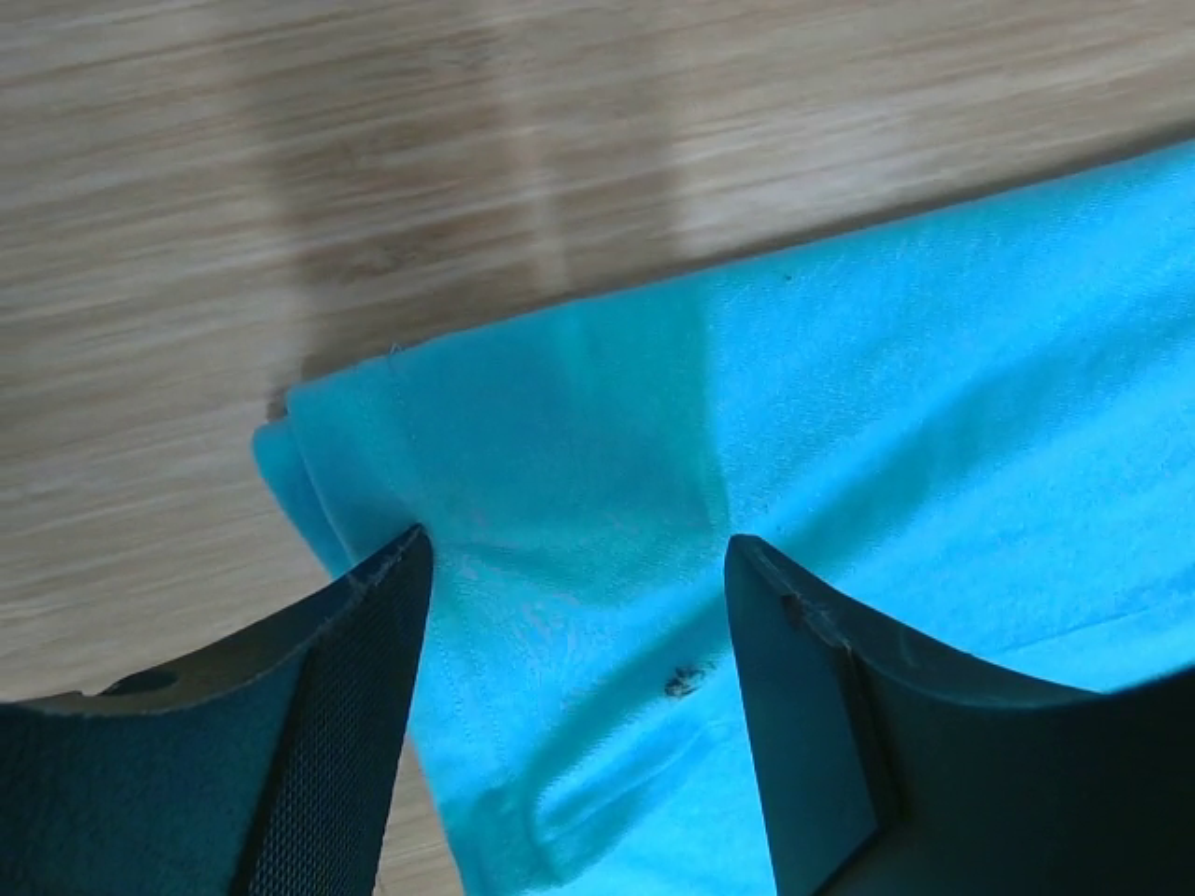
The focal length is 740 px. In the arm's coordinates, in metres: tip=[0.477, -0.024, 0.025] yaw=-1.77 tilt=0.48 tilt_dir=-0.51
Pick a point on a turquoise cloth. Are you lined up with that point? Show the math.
Turquoise cloth: at (940, 402)
Spot straight below the gripper: (578, 526)
Offset right in the image: about 0.078 m
Offset up in the image: about 0.024 m
Image right, in the arm's axes = (cos(yaw), sin(yaw)) = (cos(-1.77), sin(-1.77)) = (-0.198, -0.980)
Image up, in the arm's axes = (-sin(yaw), cos(yaw)) = (0.980, -0.198)
Move = offset right * image right + offset up * image up = 0.078 * (-0.198, -0.980) + 0.024 * (0.980, -0.198) = (0.008, -0.081) m
Target = tip + move = (0.477, -0.024) + (0.008, -0.081) = (0.485, -0.105) m
Distance to move = sqrt(0.008^2 + (-0.081)^2) = 0.081 m
Lined up (within 0.02 m)? 0.081 >= 0.02, so no
